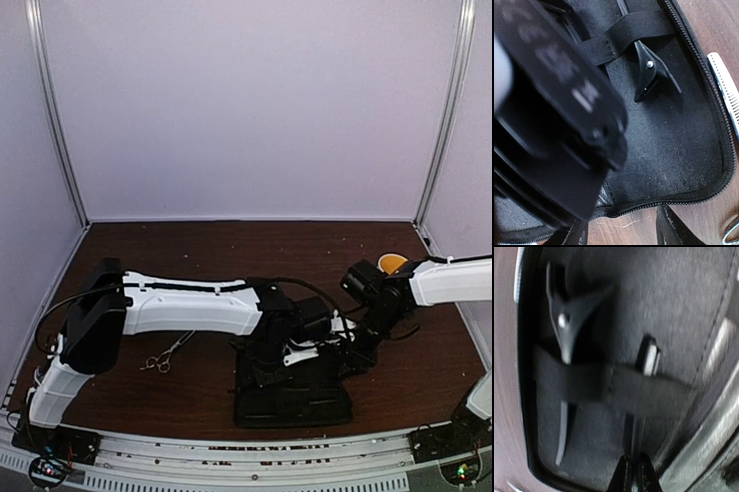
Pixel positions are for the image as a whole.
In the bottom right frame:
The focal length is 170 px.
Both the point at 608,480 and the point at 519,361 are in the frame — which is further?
the point at 608,480

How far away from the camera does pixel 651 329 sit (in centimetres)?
6.6

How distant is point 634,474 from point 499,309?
0.122 m

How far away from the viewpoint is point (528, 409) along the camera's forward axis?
0.319 feet

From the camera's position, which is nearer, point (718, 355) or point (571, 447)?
point (718, 355)

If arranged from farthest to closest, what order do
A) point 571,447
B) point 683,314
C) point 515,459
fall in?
1. point 515,459
2. point 571,447
3. point 683,314

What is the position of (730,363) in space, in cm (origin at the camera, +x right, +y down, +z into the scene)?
(4.9, -0.3, 6.3)

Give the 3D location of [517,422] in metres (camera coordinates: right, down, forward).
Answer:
(-0.078, 0.040, 0.115)

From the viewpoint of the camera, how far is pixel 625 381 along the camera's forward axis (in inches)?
2.75

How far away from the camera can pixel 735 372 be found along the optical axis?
0.207ft

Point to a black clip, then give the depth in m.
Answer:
(567, 323), 0.055 m

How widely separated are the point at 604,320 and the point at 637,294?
1.8 centimetres

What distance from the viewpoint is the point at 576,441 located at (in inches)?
3.90

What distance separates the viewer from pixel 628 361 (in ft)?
0.231

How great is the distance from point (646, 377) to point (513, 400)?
0.096 metres

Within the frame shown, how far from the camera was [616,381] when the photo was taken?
0.233 feet

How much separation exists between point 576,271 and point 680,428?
88 millimetres

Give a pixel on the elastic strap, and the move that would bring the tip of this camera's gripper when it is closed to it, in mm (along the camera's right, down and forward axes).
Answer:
(607, 387), offset (-13, -48, -19)

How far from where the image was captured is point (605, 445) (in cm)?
9.5
